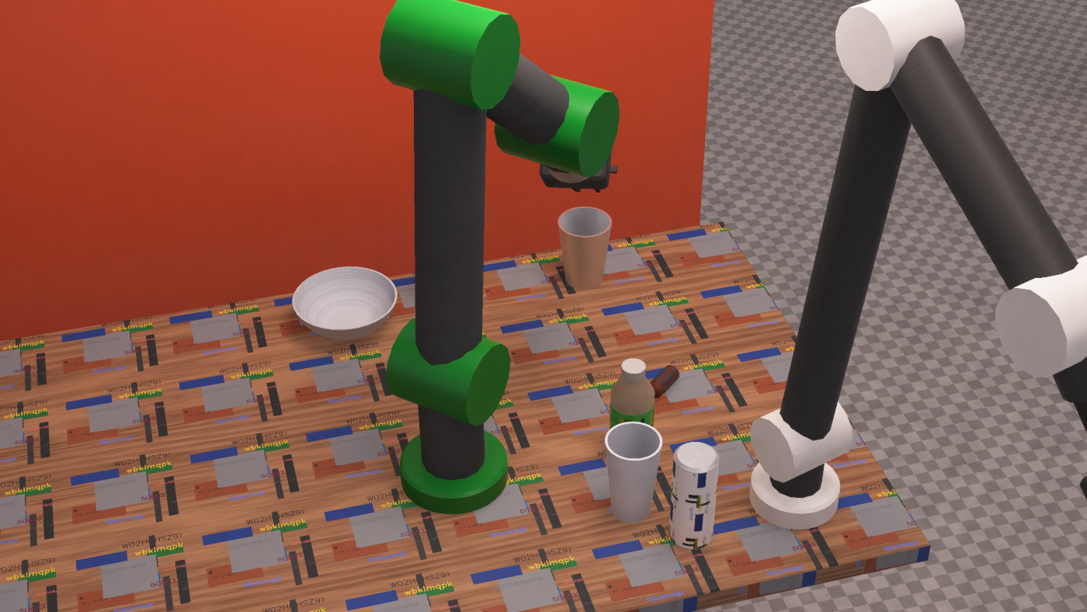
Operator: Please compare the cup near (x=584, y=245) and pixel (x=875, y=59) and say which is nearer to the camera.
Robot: Pixel (x=875, y=59).
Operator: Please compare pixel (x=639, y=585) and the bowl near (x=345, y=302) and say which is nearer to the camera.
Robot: Pixel (x=639, y=585).
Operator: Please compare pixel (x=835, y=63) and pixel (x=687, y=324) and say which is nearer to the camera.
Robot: Pixel (x=687, y=324).
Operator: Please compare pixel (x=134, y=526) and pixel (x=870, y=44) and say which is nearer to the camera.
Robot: Pixel (x=870, y=44).
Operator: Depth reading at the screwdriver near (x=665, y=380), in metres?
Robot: 2.17 m.
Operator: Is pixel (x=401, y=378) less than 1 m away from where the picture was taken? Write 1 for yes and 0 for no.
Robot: 0
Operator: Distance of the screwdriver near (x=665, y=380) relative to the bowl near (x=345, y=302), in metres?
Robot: 0.49 m.
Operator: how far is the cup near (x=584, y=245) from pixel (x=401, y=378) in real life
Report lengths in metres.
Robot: 0.48 m.
